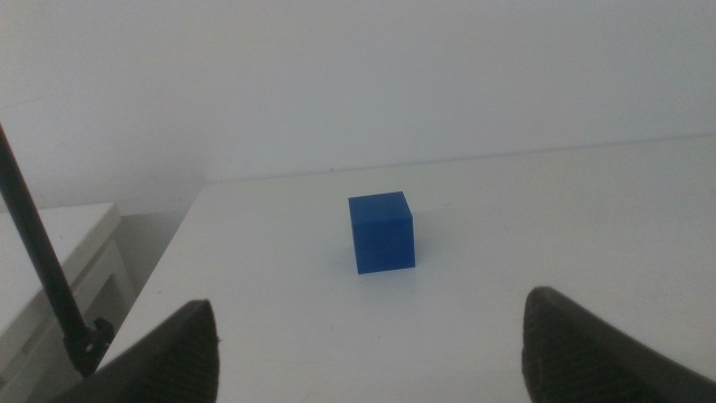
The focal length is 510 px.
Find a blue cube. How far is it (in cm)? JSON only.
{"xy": [382, 232], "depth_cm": 41.8}
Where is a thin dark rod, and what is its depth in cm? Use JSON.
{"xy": [40, 252], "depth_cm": 40.8}
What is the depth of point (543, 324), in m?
0.107
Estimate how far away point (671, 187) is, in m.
0.524
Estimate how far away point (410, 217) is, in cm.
41.3
